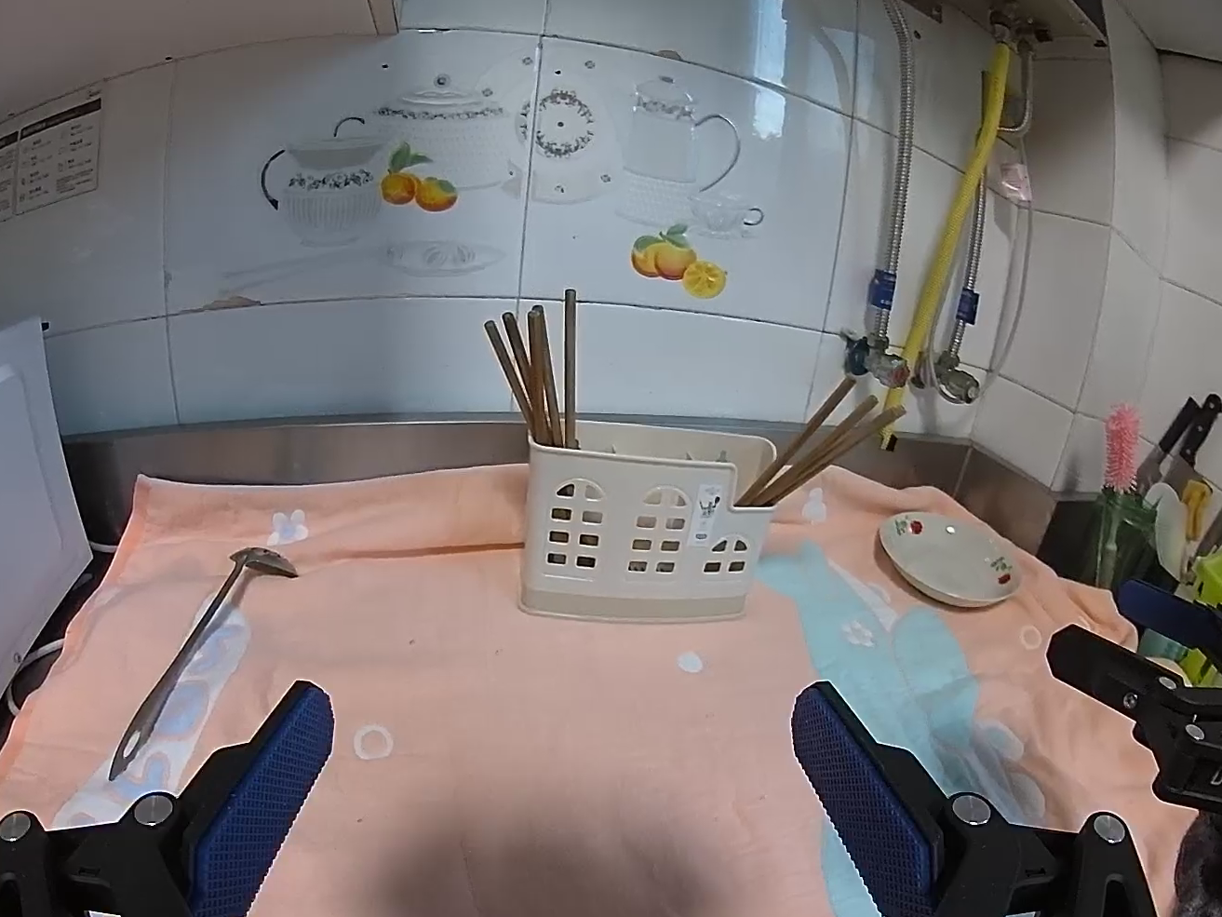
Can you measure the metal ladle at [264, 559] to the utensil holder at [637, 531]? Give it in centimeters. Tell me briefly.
I'd say 30.0 cm.
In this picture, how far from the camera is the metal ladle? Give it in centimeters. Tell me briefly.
The metal ladle sits about 42.6 cm away.
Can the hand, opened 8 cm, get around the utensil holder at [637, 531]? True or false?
False.
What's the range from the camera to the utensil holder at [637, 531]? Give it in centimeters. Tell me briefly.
42.0 cm.
